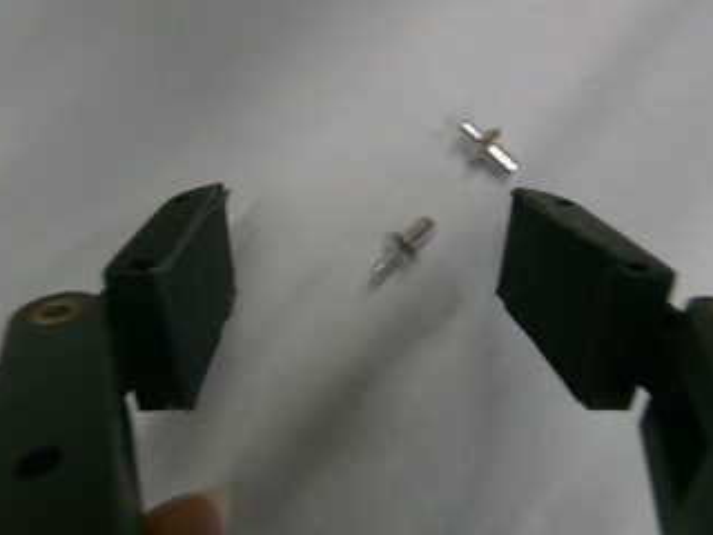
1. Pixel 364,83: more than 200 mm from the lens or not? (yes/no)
no
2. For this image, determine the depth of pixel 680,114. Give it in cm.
around 13.0 cm
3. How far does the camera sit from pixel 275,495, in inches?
around 4.1 in
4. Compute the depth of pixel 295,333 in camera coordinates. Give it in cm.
around 11.1 cm
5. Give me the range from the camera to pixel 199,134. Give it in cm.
around 11.4 cm
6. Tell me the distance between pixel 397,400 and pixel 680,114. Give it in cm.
around 10.6 cm
